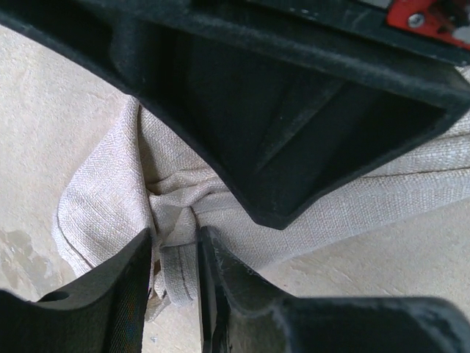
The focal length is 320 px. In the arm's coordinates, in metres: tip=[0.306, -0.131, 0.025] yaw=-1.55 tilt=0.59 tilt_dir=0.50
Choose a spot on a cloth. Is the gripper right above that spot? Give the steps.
Cloth: pixel (143, 185)
Going straight down, the gripper lands at: (178, 232)
Gap right in the picture ≈ -0.015 m
Gap up in the picture ≈ 0.023 m
Picture right, in the arm's axes = (cos(yaw), sin(yaw)) = (cos(-1.55), sin(-1.55)) = (0.021, -1.000)
Picture up, in the arm's axes = (-sin(yaw), cos(yaw)) = (1.000, 0.021)
Move = gap right × picture right + gap up × picture up = -0.015 × (0.021, -1.000) + 0.023 × (1.000, 0.021) = (0.023, 0.015) m
Goal = tip + move = (0.306, -0.131) + (0.023, 0.015) = (0.329, -0.116) m
Length of the move = √(0.023² + 0.015²) = 0.027 m
Lined up (within 0.02 m)? 0.027 ≥ 0.02, so no
